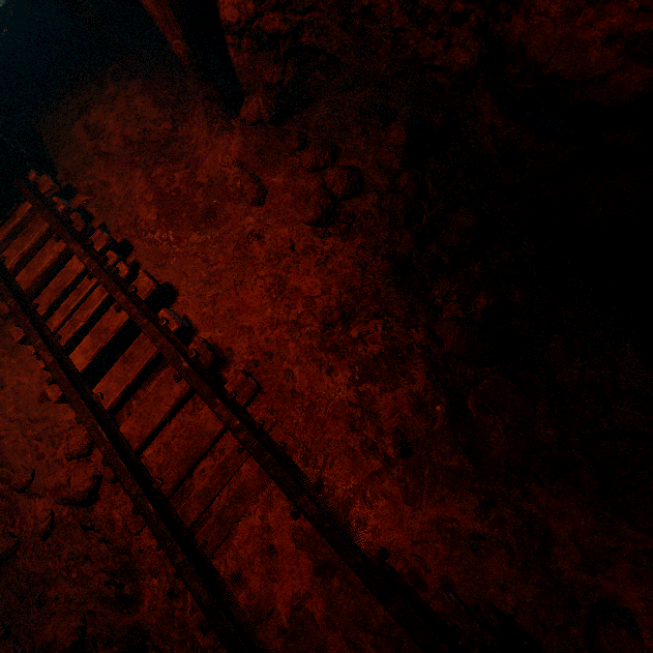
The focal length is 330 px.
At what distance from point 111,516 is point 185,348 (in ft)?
3.89

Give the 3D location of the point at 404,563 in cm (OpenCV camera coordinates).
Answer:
(38, 116, 162)

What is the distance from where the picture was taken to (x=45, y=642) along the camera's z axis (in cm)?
199

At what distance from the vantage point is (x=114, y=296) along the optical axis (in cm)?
252

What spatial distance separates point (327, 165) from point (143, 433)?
2324 mm

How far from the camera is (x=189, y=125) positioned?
11.2ft

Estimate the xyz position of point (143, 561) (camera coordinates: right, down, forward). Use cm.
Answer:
(-111, 143, 202)

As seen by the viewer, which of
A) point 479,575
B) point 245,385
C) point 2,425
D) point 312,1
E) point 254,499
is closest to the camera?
point 479,575

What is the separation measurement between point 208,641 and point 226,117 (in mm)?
3713

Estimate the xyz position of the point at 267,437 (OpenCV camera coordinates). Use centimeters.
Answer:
(-35, 66, 197)

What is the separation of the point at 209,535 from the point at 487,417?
1.71 metres

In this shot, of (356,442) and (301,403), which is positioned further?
(301,403)

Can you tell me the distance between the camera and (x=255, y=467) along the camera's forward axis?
1953 mm

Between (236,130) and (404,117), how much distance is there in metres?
1.51

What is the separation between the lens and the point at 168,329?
2.39 meters

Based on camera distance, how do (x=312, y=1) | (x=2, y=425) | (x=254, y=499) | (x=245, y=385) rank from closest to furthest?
(x=254, y=499) → (x=245, y=385) → (x=312, y=1) → (x=2, y=425)

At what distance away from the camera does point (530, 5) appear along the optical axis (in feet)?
4.90

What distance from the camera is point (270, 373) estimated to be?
2.18 metres

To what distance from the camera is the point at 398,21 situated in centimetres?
204

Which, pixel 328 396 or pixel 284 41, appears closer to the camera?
pixel 328 396

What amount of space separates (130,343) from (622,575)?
11.3 feet

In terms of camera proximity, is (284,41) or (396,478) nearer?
(396,478)

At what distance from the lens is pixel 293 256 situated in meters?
2.50
